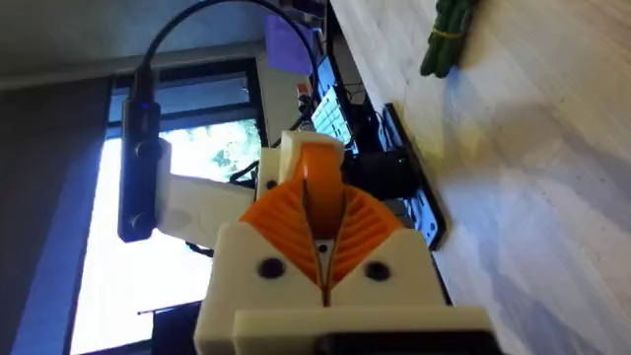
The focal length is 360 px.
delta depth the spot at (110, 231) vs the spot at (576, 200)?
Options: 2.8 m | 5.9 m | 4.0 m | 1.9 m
2.8 m

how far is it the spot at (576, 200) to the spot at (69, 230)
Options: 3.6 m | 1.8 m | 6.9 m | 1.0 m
3.6 m

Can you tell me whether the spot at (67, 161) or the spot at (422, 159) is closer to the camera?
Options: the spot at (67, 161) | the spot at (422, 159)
the spot at (422, 159)

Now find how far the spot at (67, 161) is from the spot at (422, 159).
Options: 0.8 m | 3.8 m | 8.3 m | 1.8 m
3.8 m

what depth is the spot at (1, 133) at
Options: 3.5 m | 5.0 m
3.5 m

